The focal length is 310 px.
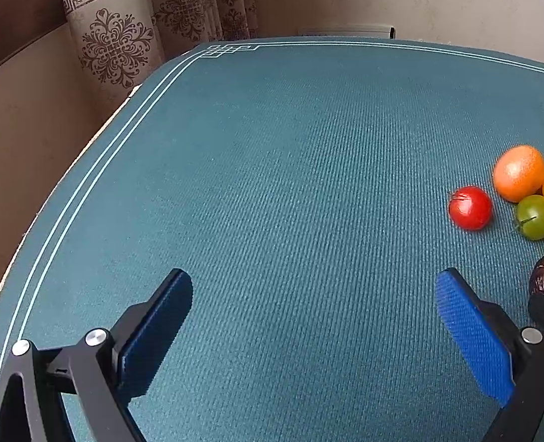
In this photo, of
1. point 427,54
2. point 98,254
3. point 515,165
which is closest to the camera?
point 515,165

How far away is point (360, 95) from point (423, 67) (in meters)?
0.113

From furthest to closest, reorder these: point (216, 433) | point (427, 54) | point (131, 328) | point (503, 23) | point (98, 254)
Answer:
point (503, 23) > point (427, 54) > point (98, 254) > point (216, 433) > point (131, 328)

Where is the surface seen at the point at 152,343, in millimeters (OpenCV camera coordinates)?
(-37, 37, 83)

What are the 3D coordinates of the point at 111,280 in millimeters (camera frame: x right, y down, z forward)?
(-105, 40, 180)

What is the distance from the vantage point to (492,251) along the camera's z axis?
152 mm

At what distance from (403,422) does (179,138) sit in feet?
0.849

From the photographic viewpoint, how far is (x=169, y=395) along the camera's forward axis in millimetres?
135

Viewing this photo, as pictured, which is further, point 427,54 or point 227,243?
point 427,54

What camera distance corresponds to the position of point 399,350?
0.438 ft

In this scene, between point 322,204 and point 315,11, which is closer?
point 322,204

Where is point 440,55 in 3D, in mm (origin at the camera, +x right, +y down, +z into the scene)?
(217, -213, 316)

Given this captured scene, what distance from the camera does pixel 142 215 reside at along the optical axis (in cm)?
20.8

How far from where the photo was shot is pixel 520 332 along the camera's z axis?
61mm

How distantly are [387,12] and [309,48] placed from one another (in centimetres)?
99.6

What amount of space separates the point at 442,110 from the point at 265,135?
0.165 metres

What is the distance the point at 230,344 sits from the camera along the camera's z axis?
0.149m

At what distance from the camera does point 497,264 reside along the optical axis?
0.481ft

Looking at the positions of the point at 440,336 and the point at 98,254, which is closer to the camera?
the point at 440,336

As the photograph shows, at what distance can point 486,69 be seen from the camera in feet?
0.934

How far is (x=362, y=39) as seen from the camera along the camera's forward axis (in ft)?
1.201

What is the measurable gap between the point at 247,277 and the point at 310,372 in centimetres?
6.3
